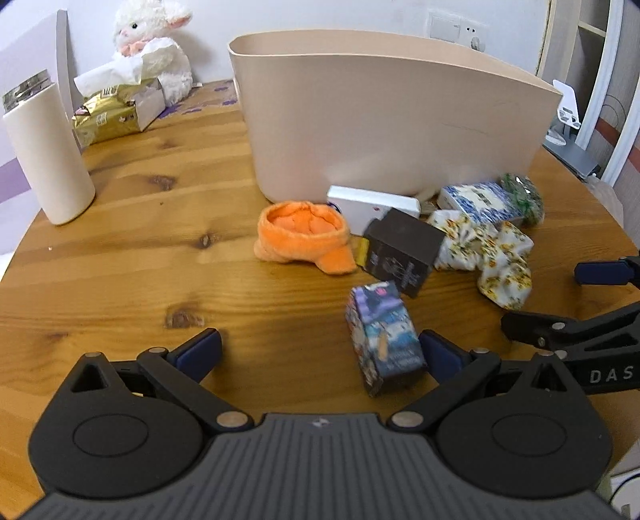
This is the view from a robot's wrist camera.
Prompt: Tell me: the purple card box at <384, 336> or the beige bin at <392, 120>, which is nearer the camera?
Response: the purple card box

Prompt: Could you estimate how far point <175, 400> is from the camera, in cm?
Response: roughly 6.6 cm

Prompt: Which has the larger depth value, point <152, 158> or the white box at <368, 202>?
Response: point <152, 158>

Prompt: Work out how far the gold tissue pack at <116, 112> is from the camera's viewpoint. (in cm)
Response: roughly 31.6 cm

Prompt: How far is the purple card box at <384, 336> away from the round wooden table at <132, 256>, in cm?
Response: roughly 18.4 cm

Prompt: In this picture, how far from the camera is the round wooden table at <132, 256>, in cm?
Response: roughly 19.1 cm

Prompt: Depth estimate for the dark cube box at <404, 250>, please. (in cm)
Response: roughly 15.6 cm

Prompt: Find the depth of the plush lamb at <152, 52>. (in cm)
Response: roughly 33.2 cm

